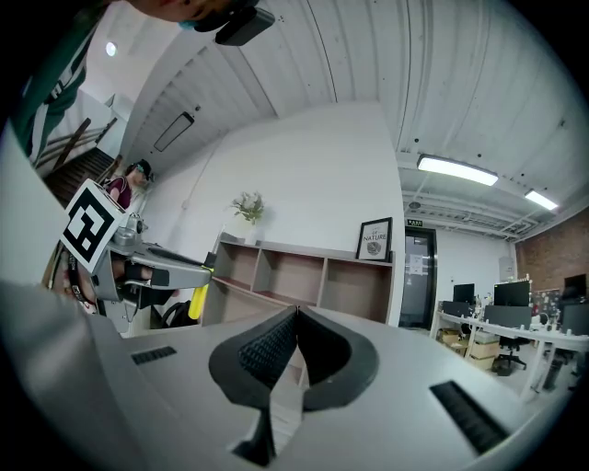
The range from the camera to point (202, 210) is 118.3 centimeters.
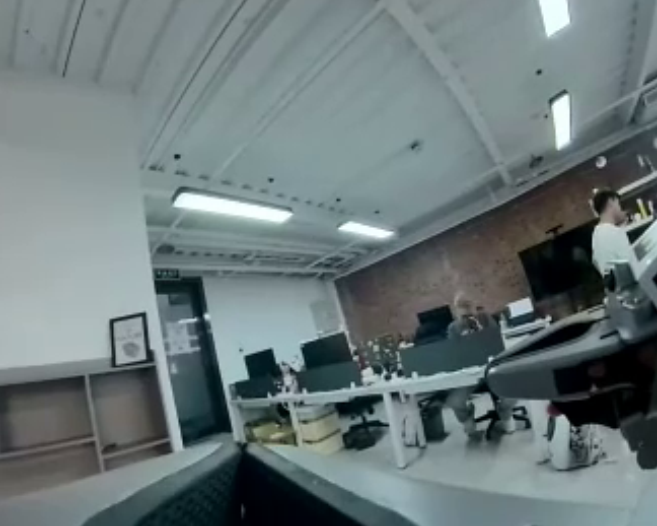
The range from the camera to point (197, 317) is 417.5 centimeters.
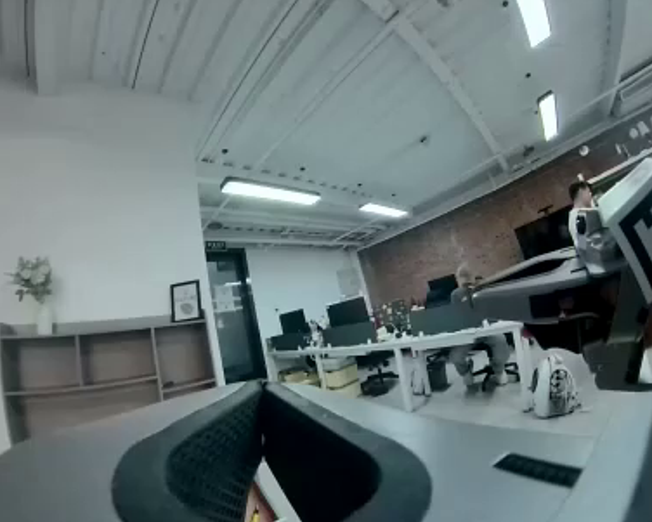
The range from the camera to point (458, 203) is 514.1 centimeters.
